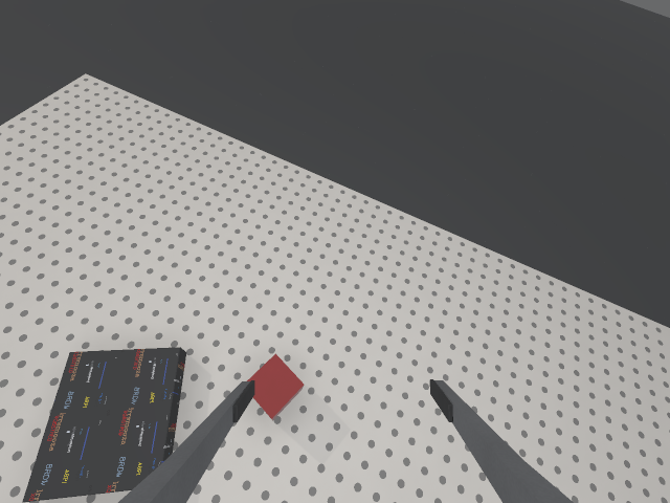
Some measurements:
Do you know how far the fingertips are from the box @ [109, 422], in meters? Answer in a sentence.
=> The Euclidean distance from the gripper fingertips to the box @ [109, 422] is 0.296 m.
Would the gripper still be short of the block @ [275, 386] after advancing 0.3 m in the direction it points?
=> no
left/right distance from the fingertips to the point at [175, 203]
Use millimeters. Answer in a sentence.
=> In the left-right direction, the point at [175, 203] is displaced from the claw by 249 mm to the left.
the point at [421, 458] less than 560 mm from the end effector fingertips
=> yes
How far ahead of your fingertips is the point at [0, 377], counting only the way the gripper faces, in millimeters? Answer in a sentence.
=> For the fingertips to be even with the point at [0, 377], the arm must advance 188 mm.
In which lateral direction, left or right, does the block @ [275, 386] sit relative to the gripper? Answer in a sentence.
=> To center on the block @ [275, 386], the arm must translate left.
